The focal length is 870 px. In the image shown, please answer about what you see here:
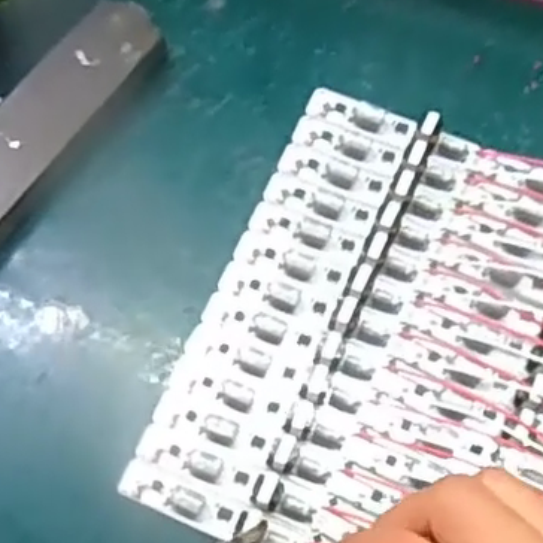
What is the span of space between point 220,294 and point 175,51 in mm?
117

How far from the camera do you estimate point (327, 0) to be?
1.332ft

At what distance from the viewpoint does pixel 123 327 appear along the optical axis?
0.341 meters

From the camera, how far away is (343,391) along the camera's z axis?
0.328 metres

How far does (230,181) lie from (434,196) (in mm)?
84

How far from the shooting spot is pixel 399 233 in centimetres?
35.8

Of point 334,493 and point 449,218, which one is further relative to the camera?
point 449,218

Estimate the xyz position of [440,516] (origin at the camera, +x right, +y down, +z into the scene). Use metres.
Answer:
(0.051, 0.075, 0.259)

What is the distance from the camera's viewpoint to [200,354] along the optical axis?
335 millimetres

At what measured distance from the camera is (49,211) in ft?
1.177

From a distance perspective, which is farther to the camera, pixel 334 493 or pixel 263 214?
pixel 263 214

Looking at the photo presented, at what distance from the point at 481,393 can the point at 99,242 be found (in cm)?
16.2

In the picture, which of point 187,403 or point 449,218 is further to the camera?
point 449,218

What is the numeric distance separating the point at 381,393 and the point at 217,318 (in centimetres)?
7.0

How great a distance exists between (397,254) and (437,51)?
0.328 ft

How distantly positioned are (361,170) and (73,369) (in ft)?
0.470

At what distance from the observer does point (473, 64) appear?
39.5cm

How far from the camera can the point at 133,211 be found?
0.362m

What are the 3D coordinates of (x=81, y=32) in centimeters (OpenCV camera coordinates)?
(-8.1, -10.0, 38.1)

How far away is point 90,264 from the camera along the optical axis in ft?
1.154

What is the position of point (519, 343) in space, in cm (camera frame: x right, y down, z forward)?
(9.5, 2.9, 34.0)
